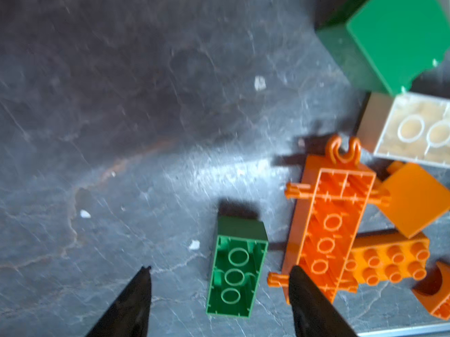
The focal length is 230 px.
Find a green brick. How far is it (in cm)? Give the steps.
Position in the image: (242, 243)
Opposite edges: (231, 315), (244, 219)
Size in the image = sqrt((244 - 231)^2 + (315 - 219)^2) = 97 px
Physical size: about 6.7 cm
Distance = focal length * physical size / size in the image = 230 * 6.7 / 97 = 15.9 cm
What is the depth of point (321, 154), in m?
0.146
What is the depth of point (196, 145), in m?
0.144
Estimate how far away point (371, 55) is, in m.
0.098
